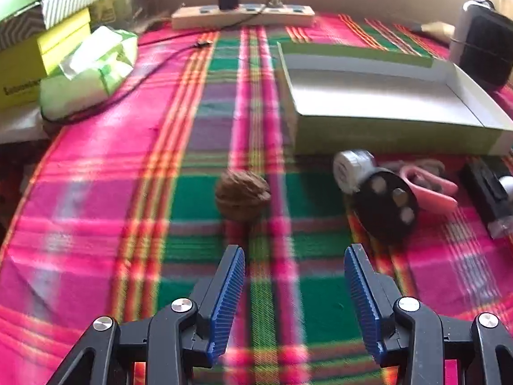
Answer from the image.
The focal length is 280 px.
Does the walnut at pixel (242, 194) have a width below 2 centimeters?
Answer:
nope
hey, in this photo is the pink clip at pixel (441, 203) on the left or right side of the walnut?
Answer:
right
